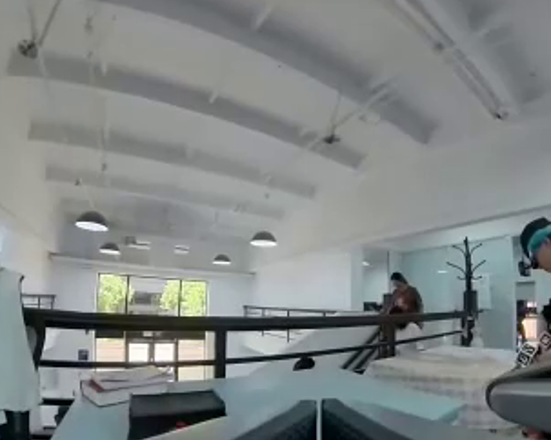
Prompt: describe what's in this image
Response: A bright indoor space with a high white beamed ceiling, hanging dome lamps, dark railings, a table with books in the foreground, a coat rack, and a couple of people toward the right.

Prompt: Which of the spot at [279, 113] and the spot at [515, 128] is at the front, depth-wise?
Response: spot at [515, 128]

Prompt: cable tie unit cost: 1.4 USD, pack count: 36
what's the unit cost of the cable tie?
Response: The cable tie unit cost is 1.4 USD.

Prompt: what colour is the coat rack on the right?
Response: The coat rack is black.

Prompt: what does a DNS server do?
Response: It translates domain names into IP addresses so computers can find each other.

Prompt: Where along the depth axis is the spot @ [177, 410], counting from the camera? In cm, please. Just the number.
Response: 60

